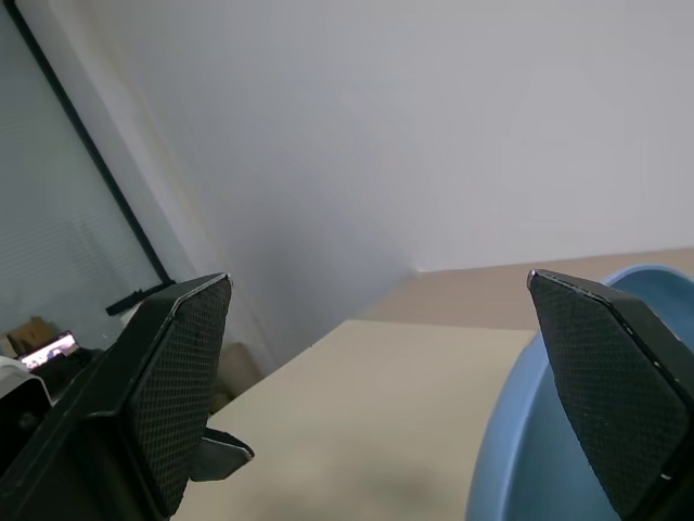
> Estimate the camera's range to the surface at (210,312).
0.087 m
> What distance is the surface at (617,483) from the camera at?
0.070 m
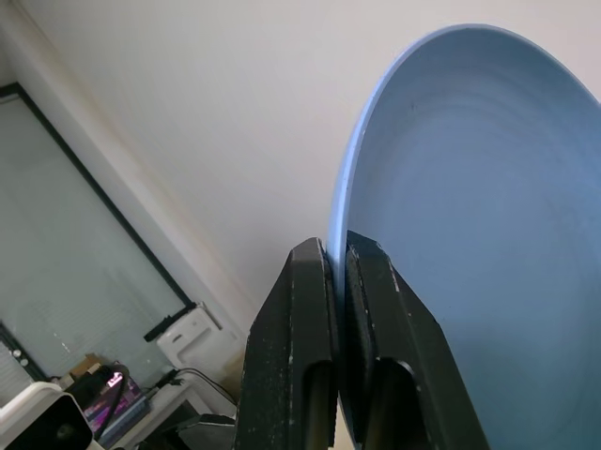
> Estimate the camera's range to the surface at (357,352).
0.068 m
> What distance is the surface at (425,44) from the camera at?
0.117 m
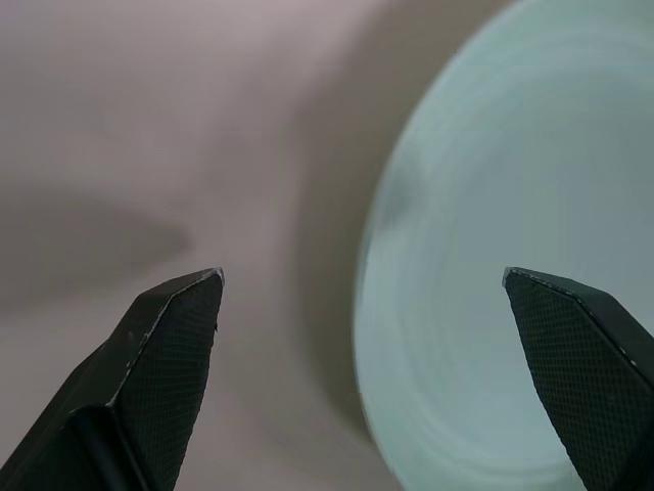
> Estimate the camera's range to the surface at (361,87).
0.120 m
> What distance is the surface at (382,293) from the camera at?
0.134 m
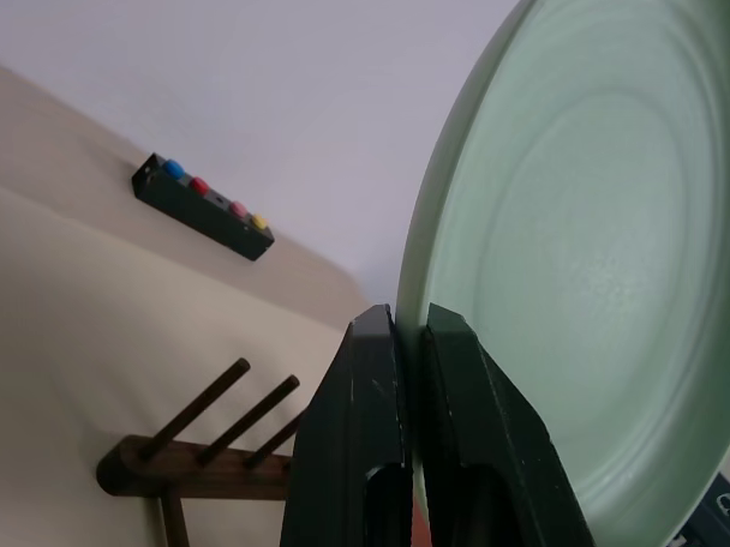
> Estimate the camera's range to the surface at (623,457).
0.180 m
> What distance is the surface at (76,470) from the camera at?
0.216 m
